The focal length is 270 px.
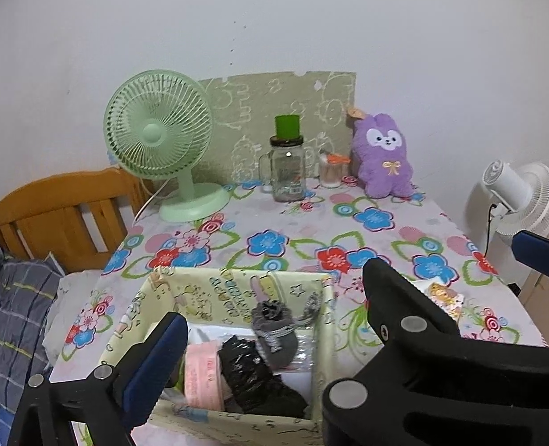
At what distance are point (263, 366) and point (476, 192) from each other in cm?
91.1

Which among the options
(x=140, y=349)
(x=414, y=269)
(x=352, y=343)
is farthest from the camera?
(x=414, y=269)

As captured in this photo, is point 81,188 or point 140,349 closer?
point 140,349

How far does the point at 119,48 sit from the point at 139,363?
75.9cm

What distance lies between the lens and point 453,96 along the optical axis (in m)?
0.601

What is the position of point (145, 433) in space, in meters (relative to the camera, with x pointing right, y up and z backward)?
(-0.141, -0.215, -0.200)

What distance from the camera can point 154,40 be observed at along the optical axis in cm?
52.4

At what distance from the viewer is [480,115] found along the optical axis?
24.44 inches

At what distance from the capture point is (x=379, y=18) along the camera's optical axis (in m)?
0.507

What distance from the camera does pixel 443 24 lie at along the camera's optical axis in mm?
490

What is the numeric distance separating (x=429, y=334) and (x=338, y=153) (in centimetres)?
69.0

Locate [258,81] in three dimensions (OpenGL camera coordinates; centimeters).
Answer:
(-4.4, 34.4, -60.2)

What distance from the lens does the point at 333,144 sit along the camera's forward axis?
0.688 m

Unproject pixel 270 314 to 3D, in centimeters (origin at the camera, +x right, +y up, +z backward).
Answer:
(-0.4, -8.1, -23.4)

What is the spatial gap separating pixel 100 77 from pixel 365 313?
0.814 m

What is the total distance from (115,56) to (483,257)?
94.8cm

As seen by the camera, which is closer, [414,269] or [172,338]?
[172,338]

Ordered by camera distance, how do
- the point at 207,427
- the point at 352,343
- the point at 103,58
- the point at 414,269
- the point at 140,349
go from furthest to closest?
the point at 103,58
the point at 414,269
the point at 352,343
the point at 207,427
the point at 140,349

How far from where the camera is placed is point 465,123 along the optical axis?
639mm

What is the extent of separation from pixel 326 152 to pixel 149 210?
46.5cm

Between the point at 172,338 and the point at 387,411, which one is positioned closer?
the point at 387,411

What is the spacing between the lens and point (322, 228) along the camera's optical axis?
1.661 ft

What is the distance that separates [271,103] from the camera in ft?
2.075
